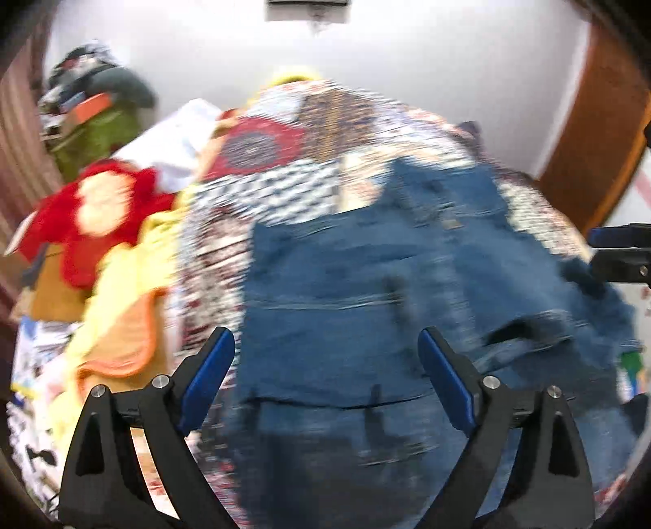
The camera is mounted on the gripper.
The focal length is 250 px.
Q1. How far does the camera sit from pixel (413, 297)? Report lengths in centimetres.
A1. 24.6

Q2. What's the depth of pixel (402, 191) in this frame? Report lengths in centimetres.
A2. 30.2

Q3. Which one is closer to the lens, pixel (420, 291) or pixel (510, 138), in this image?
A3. pixel (420, 291)

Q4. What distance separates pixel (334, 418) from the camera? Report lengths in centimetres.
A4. 19.3

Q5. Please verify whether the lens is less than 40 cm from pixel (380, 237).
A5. Yes.

